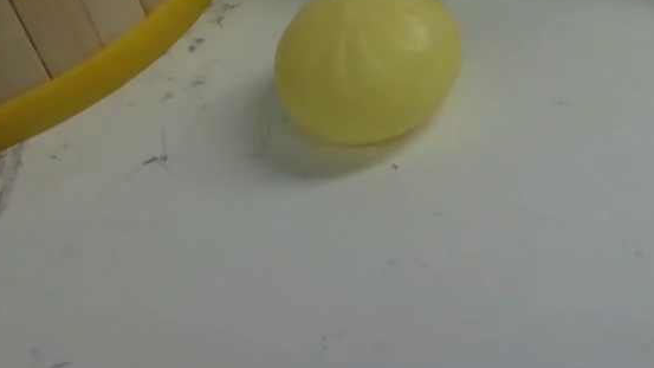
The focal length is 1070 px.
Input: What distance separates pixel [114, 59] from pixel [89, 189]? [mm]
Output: 48 mm
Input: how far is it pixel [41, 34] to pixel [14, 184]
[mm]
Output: 46 mm
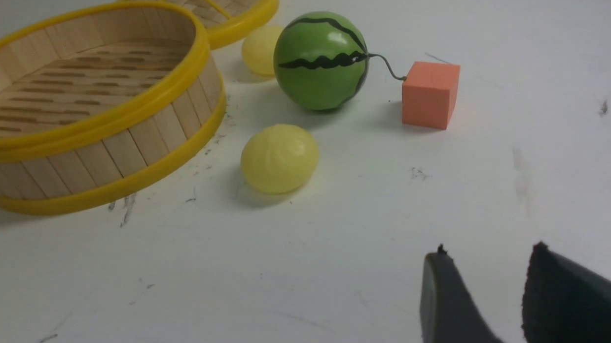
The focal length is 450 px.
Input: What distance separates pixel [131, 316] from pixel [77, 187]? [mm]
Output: 113 mm
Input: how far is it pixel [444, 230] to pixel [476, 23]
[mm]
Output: 268 mm
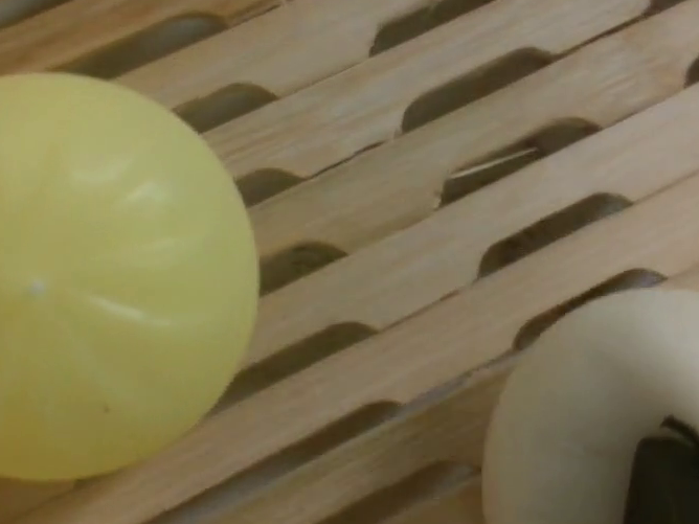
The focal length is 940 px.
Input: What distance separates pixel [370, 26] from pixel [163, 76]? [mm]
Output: 36 mm
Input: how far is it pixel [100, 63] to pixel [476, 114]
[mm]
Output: 62 mm
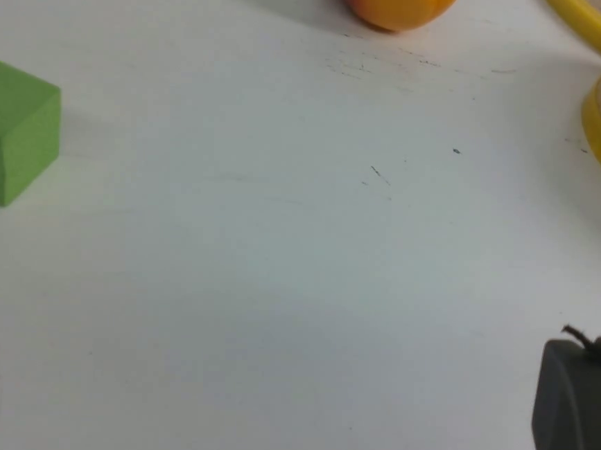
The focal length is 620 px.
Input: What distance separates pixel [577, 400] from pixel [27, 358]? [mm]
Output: 168 mm
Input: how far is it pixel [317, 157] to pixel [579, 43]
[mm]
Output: 320 mm
